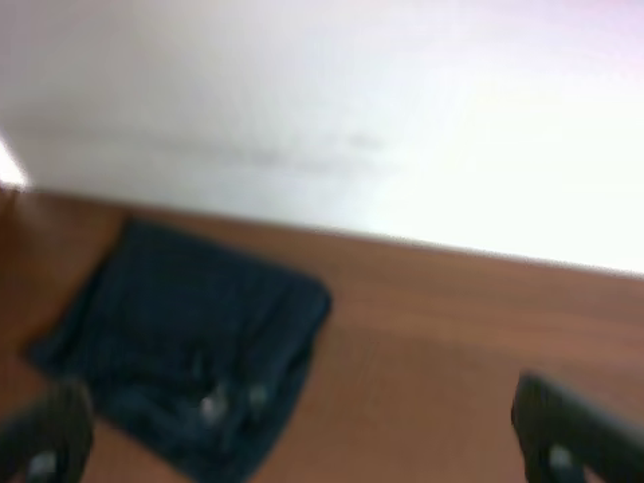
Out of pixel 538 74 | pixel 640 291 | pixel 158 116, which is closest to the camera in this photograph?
pixel 538 74

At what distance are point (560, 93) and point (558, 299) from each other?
0.972 feet

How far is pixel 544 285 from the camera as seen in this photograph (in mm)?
615

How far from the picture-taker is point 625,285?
24.56 inches

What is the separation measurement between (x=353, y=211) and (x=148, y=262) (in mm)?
280

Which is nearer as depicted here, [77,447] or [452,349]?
[77,447]

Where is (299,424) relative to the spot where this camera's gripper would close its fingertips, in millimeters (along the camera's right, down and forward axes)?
(-20, 169, 385)

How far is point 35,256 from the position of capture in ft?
1.931

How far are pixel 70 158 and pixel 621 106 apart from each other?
67.0cm

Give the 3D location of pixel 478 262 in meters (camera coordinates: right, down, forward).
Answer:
(0.223, 0.030, 0.632)

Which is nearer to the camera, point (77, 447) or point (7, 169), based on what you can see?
point (77, 447)

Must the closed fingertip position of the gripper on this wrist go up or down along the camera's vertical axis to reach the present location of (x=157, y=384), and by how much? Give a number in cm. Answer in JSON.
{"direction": "down", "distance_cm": 11.9}

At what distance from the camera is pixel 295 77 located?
1.492ft

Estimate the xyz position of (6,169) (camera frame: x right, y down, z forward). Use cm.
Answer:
(-47.2, -10.7, 62.7)

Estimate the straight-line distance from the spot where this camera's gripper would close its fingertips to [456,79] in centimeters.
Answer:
41.4

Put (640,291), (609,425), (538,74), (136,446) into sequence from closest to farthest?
(609,425) < (538,74) < (136,446) < (640,291)

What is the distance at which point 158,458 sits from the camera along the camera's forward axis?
1.468 feet

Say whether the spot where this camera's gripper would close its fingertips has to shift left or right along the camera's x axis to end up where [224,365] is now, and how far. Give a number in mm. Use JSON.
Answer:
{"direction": "left", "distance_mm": 103}

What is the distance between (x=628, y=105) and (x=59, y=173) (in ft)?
2.352

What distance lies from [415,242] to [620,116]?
0.289 meters

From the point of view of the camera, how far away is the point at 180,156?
0.569 m

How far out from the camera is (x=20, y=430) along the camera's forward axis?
70 millimetres

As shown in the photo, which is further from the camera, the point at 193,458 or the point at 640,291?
the point at 640,291

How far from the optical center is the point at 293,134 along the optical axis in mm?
516

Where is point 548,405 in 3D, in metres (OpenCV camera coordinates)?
(0.043, 0.031, 0.083)

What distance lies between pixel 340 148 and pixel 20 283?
0.458 metres

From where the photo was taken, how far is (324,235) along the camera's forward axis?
64.3 cm
